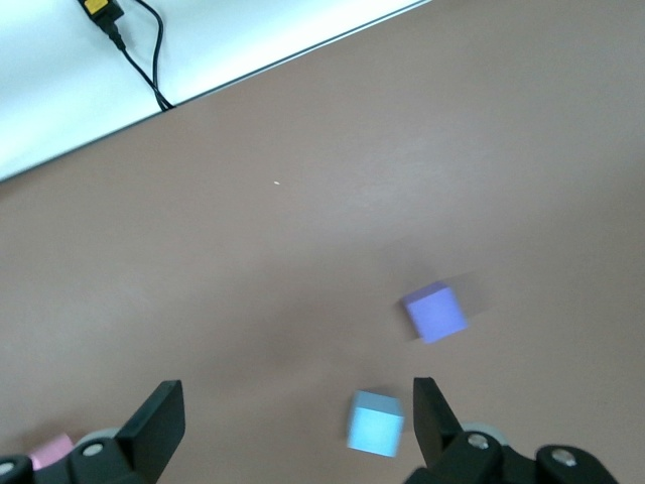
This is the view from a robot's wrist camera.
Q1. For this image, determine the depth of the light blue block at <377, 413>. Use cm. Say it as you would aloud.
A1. fifty-three centimetres

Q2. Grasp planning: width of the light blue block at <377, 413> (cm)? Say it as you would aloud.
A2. seven centimetres

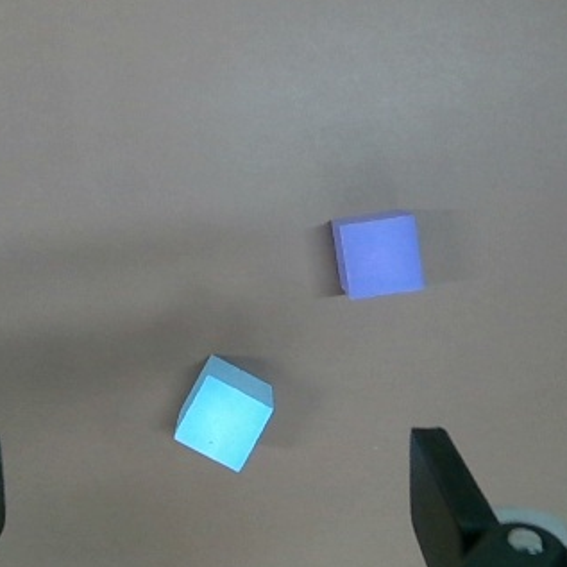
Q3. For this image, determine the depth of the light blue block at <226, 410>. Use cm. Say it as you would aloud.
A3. fifty-five centimetres

